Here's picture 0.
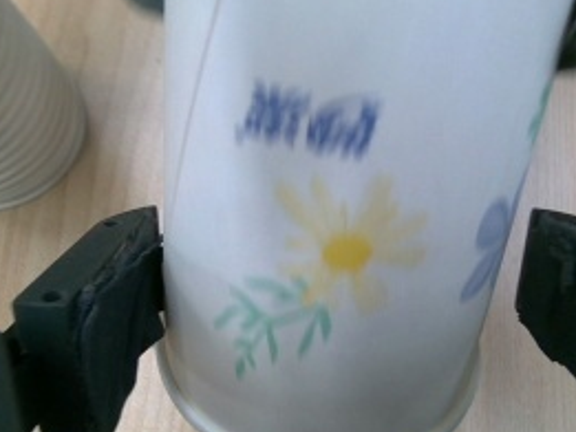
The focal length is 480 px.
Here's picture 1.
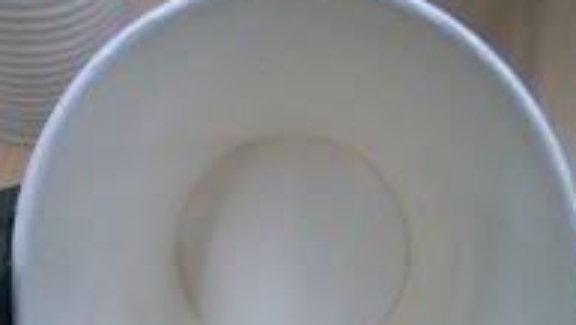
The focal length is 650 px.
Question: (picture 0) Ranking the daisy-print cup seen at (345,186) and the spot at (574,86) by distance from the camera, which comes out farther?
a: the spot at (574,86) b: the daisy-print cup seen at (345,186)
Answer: a

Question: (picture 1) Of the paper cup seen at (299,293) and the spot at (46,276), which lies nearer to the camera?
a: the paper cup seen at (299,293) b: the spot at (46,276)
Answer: b

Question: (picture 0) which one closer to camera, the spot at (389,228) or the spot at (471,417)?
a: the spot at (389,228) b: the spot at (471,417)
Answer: a

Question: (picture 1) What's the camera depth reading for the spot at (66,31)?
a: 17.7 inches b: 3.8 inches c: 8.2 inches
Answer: c

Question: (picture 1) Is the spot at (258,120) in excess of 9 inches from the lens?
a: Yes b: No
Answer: b

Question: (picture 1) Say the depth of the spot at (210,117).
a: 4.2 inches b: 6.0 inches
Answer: a

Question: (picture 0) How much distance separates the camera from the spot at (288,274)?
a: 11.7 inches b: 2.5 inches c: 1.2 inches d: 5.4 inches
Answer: b

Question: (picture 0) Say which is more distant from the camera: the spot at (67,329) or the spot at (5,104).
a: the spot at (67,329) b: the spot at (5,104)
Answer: b

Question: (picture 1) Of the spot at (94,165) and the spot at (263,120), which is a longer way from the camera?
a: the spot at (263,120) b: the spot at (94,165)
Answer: a

